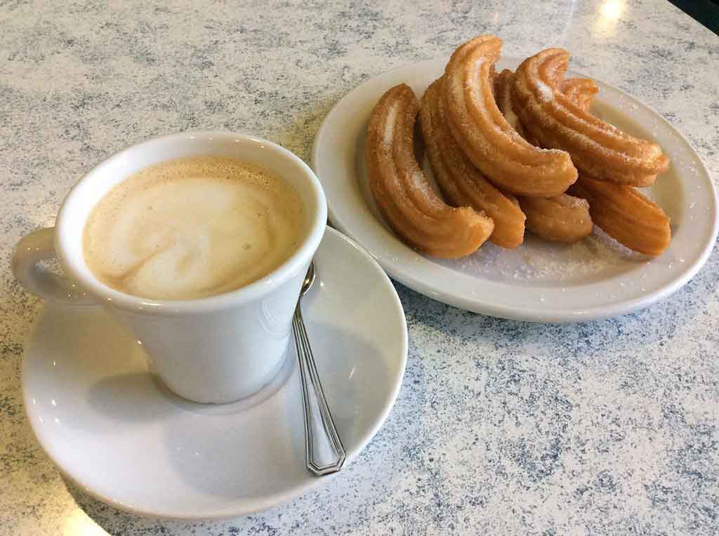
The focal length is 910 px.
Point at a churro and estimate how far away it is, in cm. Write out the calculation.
Location: (413, 184)
Edge pixels: (373, 109), (453, 257)
Apparent size = sqrt((453 - 373)**2 + (257 - 109)**2) = 168 px
Real size ~ 8.1 cm
Depth = focal length * real size / apparent size = 910 * 8.1 / 168 = 43.9 cm
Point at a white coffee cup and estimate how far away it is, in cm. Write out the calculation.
Location: (198, 326)
Edge pixels: (57, 214), (288, 328)
Apparent size = sqrt((288 - 57)**2 + (328 - 214)**2) = 258 px
Real size ~ 9.4 cm
Depth = focal length * real size / apparent size = 910 * 9.4 / 258 = 33.2 cm
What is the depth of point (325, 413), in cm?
33.9
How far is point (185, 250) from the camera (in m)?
0.333
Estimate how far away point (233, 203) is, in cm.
35.3
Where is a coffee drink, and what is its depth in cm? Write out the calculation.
Location: (192, 228)
Edge pixels: (83, 247), (302, 210)
Apparent size = sqrt((302 - 83)**2 + (247 - 210)**2) = 222 px
Real size ~ 8.3 cm
Depth = focal length * real size / apparent size = 910 * 8.3 / 222 = 34.0 cm
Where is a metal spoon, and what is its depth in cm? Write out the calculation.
Location: (316, 399)
Edge pixels: (311, 262), (324, 473)
Apparent size = sqrt((324 - 311)**2 + (473 - 262)**2) = 211 px
Real size ~ 7.9 cm
Depth = focal length * real size / apparent size = 910 * 7.9 / 211 = 34.1 cm
